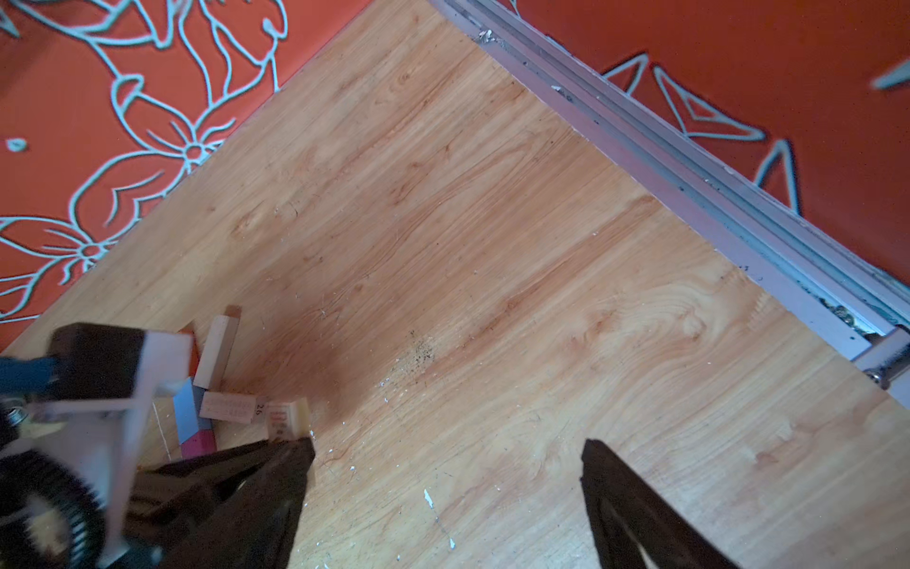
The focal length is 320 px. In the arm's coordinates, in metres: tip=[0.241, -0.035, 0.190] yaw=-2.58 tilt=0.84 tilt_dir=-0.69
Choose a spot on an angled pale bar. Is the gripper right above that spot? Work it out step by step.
Angled pale bar: pixel (220, 352)
Where the gripper would land: (521, 418)
Offset right in the image ≈ -0.329 m
Offset up in the image ≈ 0.055 m
Image right, in the arm's axes = (cos(yaw), sin(yaw)) = (cos(-2.58), sin(-2.58)) = (-0.846, -0.533)
Image up, in the arm's axes = (-sin(yaw), cos(yaw)) = (0.533, -0.846)
Move = offset right * image right + offset up * image up = -0.329 * (-0.846, -0.533) + 0.055 * (0.533, -0.846) = (0.308, 0.129) m
Goal = tip + move = (0.241, -0.035) + (0.308, 0.129) = (0.549, 0.094) m
Distance to move = sqrt(0.308^2 + 0.129^2) = 0.334 m
Lined up (within 0.02 m)? 0.334 >= 0.02, so no
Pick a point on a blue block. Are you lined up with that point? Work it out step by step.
Blue block: pixel (186, 413)
Where the gripper would land: (521, 418)
Offset right in the image ≈ -0.359 m
Offset up in the image ≈ -0.007 m
Image right, in the arm's axes = (cos(yaw), sin(yaw)) = (cos(-2.58), sin(-2.58)) = (-0.846, -0.533)
Image up, in the arm's axes = (-sin(yaw), cos(yaw)) = (0.533, -0.846)
Move = offset right * image right + offset up * image up = -0.359 * (-0.846, -0.533) + (-0.007) * (0.533, -0.846) = (0.300, 0.197) m
Goal = tip + move = (0.241, -0.035) + (0.300, 0.197) = (0.541, 0.162) m
Distance to move = sqrt(0.300^2 + 0.197^2) = 0.359 m
Lined up (within 0.02 m)? 0.359 >= 0.02, so no
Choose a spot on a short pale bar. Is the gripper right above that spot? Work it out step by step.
Short pale bar: pixel (230, 408)
Where the gripper would land: (521, 418)
Offset right in the image ≈ -0.296 m
Offset up in the image ≈ -0.001 m
Image right, in the arm's axes = (cos(yaw), sin(yaw)) = (cos(-2.58), sin(-2.58)) = (-0.846, -0.533)
Image up, in the arm's axes = (-sin(yaw), cos(yaw)) = (0.533, -0.846)
Move = offset right * image right + offset up * image up = -0.296 * (-0.846, -0.533) + (-0.001) * (0.533, -0.846) = (0.250, 0.159) m
Goal = tip + move = (0.241, -0.035) + (0.250, 0.159) = (0.491, 0.124) m
Distance to move = sqrt(0.250^2 + 0.159^2) = 0.296 m
Lined up (within 0.02 m)? 0.296 >= 0.02, so no
